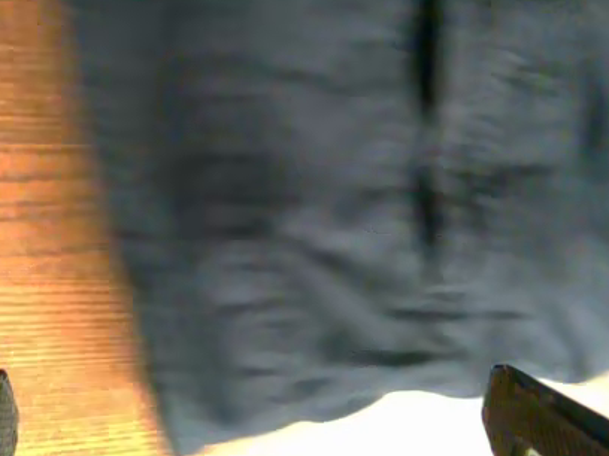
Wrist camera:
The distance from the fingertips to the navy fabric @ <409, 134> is 4 in.
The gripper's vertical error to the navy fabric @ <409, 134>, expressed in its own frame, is 1 in up.
